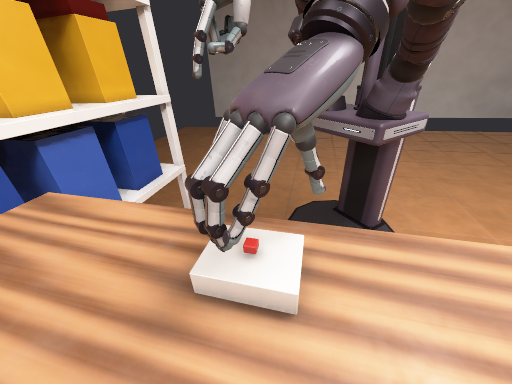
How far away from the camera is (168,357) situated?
0.20m

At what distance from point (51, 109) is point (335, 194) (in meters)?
2.02

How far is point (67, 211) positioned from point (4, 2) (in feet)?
2.14

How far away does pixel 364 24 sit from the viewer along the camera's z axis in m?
0.15

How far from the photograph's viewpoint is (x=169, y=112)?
46.92 inches

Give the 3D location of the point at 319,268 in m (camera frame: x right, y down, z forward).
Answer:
(0.082, 0.099, 0.279)

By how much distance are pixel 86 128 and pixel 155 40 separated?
0.58 metres

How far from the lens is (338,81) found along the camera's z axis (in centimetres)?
14.3

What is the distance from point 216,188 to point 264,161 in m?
0.04

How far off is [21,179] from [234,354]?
39.17 inches

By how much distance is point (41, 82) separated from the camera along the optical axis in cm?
67.7

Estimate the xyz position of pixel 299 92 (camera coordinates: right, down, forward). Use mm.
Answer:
(27, -62, 135)

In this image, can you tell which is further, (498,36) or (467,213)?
(498,36)

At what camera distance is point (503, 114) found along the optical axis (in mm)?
4514

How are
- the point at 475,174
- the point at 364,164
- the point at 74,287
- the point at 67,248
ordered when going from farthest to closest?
1. the point at 475,174
2. the point at 364,164
3. the point at 67,248
4. the point at 74,287

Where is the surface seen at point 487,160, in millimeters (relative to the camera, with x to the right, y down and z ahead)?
(2848, -388, 2657)

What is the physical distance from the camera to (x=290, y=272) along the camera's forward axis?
233 mm

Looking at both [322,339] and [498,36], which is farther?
[498,36]

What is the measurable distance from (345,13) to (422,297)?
283 millimetres

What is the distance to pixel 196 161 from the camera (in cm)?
303.9

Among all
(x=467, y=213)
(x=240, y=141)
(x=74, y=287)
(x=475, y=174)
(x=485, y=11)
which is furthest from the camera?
(x=485, y=11)

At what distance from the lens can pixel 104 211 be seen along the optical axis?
41.9cm

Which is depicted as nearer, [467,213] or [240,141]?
[240,141]
